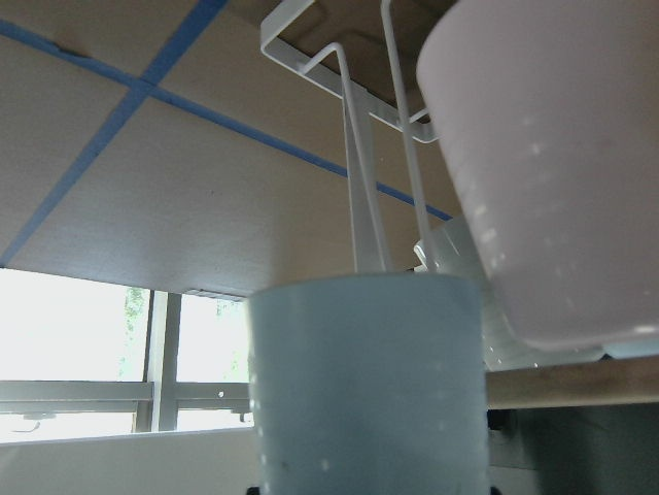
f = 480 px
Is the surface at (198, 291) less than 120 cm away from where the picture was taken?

yep

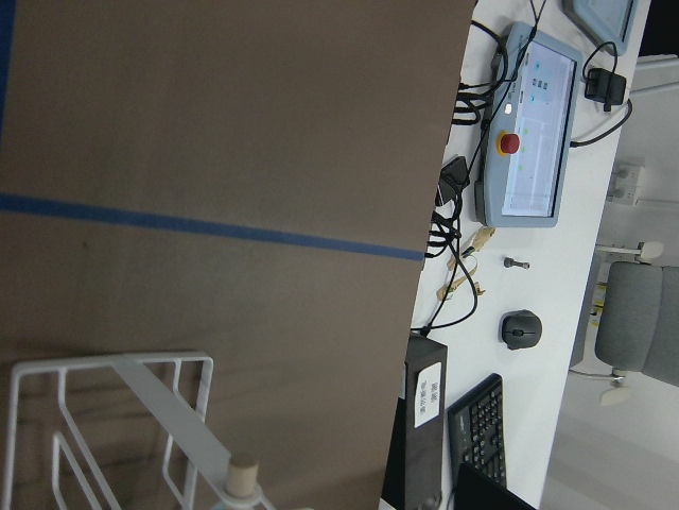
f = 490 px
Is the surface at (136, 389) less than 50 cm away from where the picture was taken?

yep

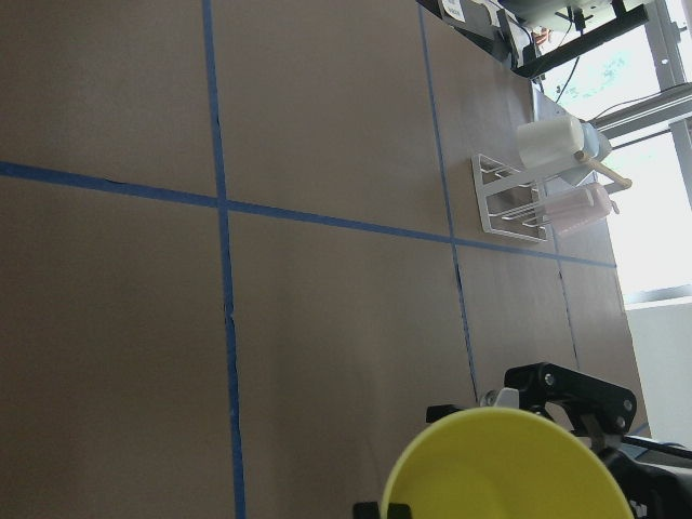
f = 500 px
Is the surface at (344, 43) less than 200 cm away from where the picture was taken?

yep

